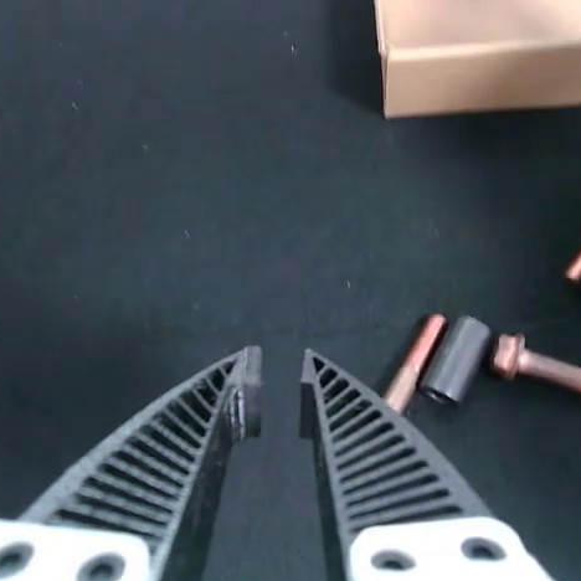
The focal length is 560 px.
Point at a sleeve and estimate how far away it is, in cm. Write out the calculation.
Location: (452, 358)
Endpoints: (437, 397), (477, 320)
Size in pixels = sqrt((477 - 437)^2 + (397 - 320)^2) = 87 px
True size: about 3.6 cm
Depth = focal length * true size / size in pixels = 560 * 3.6 / 87 = 23.2 cm
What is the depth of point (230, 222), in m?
0.279
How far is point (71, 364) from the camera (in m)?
0.258
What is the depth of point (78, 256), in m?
0.282
